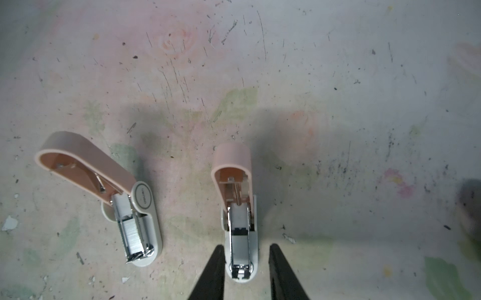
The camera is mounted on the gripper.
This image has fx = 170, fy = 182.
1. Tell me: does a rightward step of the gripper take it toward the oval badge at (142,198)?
no
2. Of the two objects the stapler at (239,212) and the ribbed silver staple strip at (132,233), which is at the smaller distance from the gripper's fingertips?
the stapler
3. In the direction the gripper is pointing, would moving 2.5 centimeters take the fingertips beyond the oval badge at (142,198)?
no
